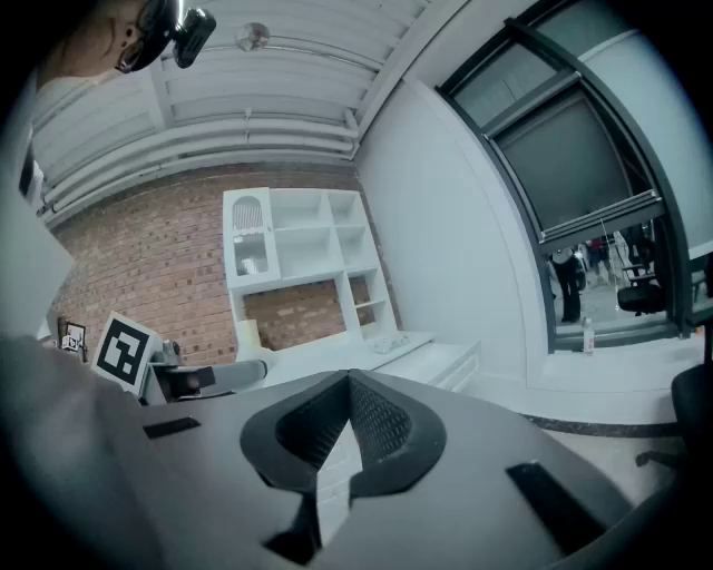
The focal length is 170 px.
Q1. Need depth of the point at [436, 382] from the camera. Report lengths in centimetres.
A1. The camera is 50.1 centimetres from the point at [436, 382].

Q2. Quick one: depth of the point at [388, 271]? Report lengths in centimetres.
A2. 158.8 centimetres from the camera.

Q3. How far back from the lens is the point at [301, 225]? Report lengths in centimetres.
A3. It's 125.8 centimetres away.

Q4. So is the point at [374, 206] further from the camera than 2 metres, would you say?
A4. No.

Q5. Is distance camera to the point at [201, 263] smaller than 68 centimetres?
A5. No.

